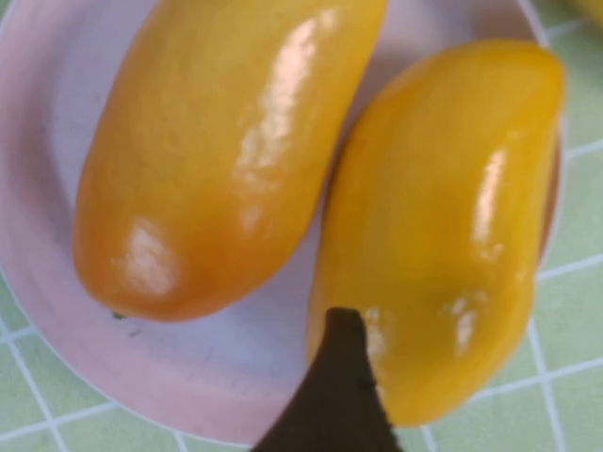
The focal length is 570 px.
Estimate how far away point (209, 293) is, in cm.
16.7
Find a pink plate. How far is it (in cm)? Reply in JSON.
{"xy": [214, 377], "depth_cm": 22.0}
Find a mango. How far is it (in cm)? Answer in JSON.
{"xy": [434, 217], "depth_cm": 14.5}
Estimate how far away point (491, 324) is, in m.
0.150
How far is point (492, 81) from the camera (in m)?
0.145
